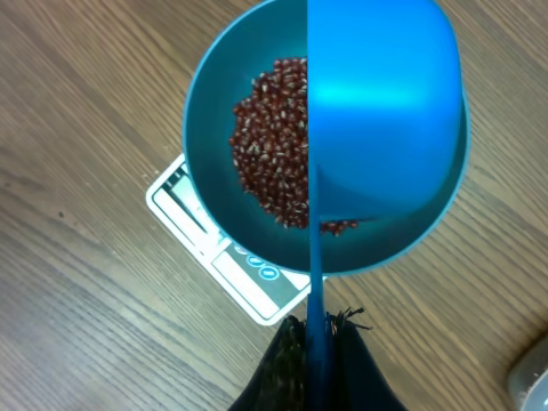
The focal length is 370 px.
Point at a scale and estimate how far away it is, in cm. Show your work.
Pixel: (267, 289)
Edge pixels: (158, 178), (291, 308)
Size in pixels = sqrt((291 - 158)**2 + (308 - 178)**2) = 186 px
True size ~ 15.3 cm
Depth = focal length * true size / size in pixels = 370 * 15.3 / 186 = 30.4 cm
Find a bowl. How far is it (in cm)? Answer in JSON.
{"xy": [265, 35], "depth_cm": 23.6}
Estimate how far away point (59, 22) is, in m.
0.32
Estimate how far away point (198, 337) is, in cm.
32.2
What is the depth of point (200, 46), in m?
0.32
